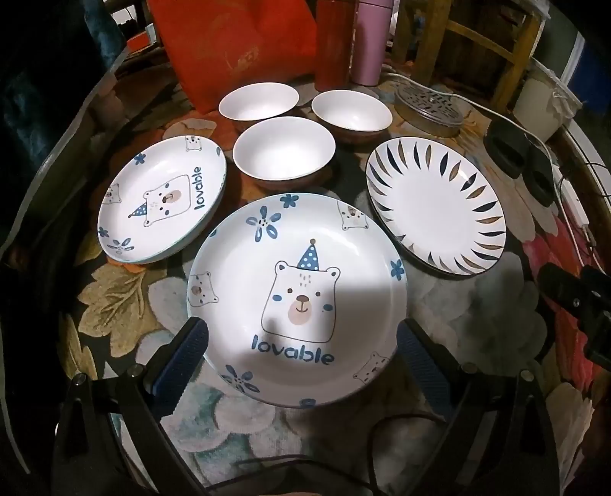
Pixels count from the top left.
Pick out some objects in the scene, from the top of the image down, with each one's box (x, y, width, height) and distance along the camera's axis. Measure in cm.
1. white bowl: [218, 82, 81, 42]; 30.1 cm
2. white bowl: [311, 90, 82, 52]; 29.6 cm
3. white bowl: [233, 116, 103, 67]; 26.4 cm

